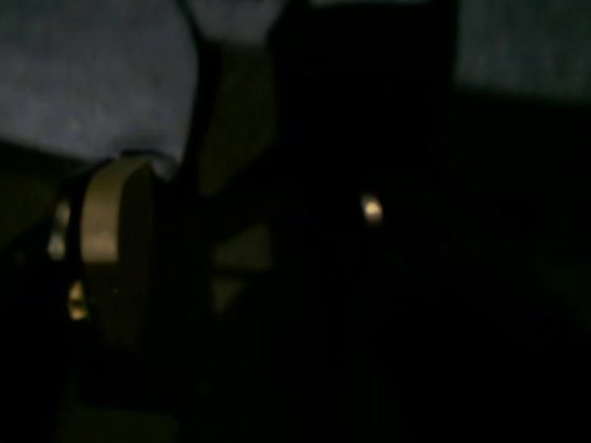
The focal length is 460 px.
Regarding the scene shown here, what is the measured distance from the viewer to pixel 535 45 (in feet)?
0.363

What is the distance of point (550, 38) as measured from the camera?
11.1 cm

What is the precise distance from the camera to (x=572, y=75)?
112 millimetres

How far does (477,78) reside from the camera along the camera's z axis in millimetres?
111

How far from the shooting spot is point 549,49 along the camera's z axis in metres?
0.111

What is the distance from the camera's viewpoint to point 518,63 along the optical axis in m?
0.111

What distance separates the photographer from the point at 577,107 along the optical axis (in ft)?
0.368
